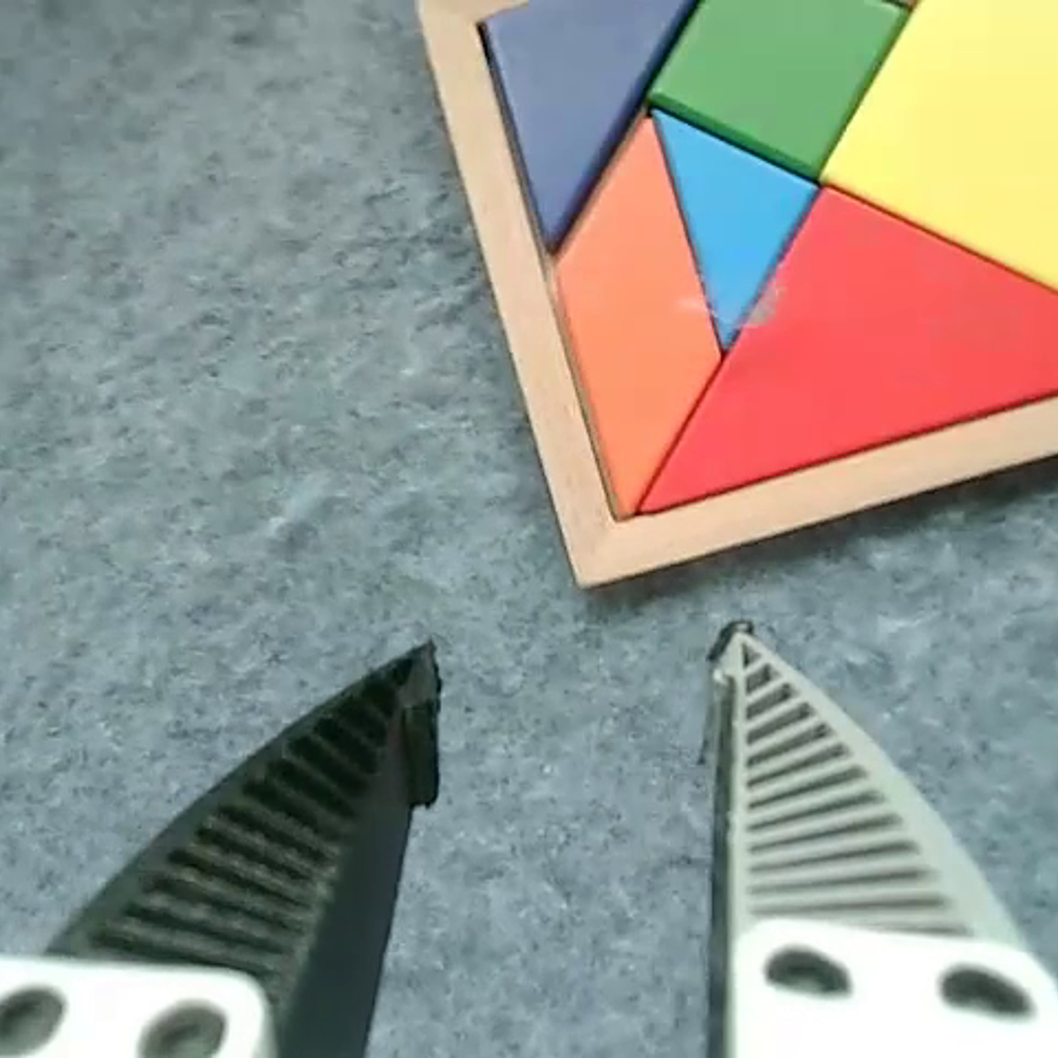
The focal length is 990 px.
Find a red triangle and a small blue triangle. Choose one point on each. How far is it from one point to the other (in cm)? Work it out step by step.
Red triangle: pixel (887, 336), depth ≈ 17.7 cm
Small blue triangle: pixel (741, 203), depth ≈ 18.1 cm
Difference in the image plane ≈ 3.5 cm
Depth difference = 18.1 - 17.7 = 0.4 cm
Straight-line distance = √(difference in the image plane² + depth difference²) = √(3.5² + 0.4²) = 3.5 cm
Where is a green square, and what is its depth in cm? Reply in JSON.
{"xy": [770, 76], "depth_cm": 18.2}
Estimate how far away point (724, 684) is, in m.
0.117
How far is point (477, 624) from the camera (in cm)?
19.3
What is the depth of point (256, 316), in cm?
20.3
